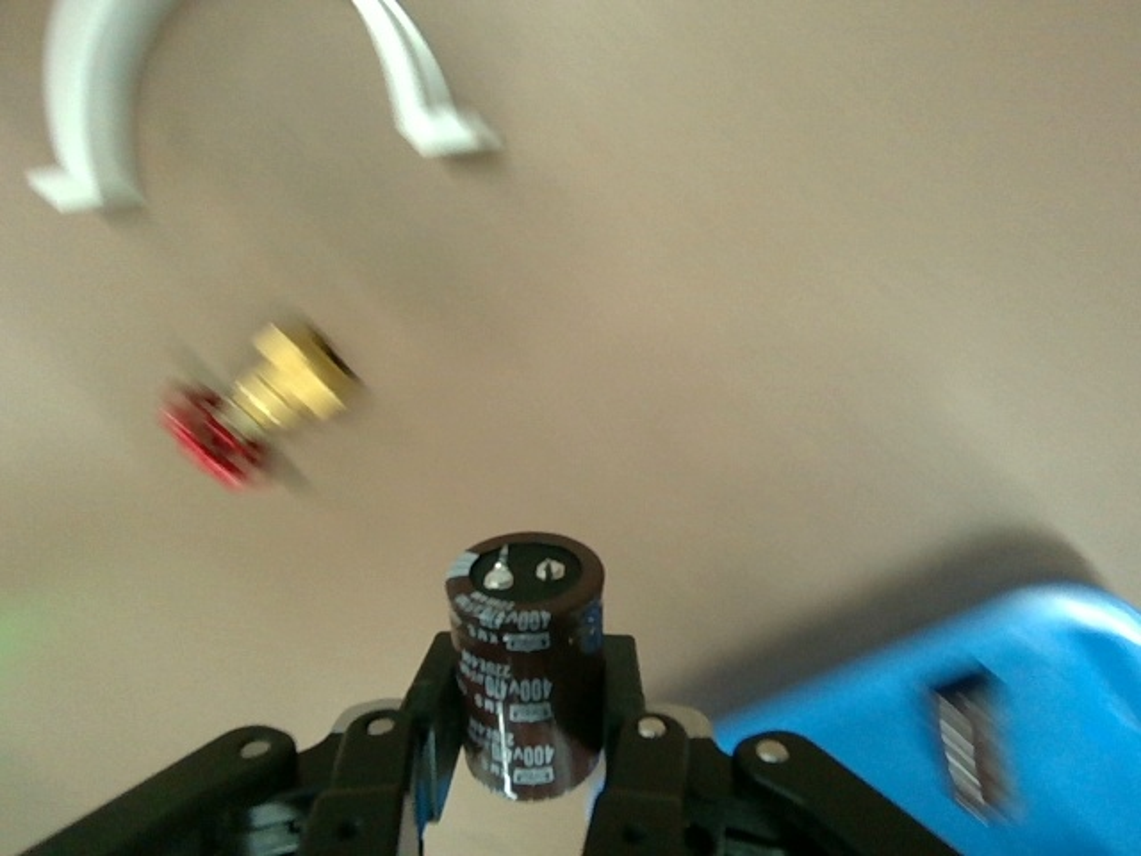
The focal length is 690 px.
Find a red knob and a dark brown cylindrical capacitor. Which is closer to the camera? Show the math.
Red knob: at (218, 439), depth ≈ 31.1 cm
Dark brown cylindrical capacitor: at (523, 664), depth ≈ 12.7 cm
Compare the depths: 12.7 < 31.1
Closer: dark brown cylindrical capacitor
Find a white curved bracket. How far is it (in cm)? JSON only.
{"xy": [98, 106], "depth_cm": 29.0}
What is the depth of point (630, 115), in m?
0.263
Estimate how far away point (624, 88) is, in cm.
26.0
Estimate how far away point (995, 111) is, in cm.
24.1
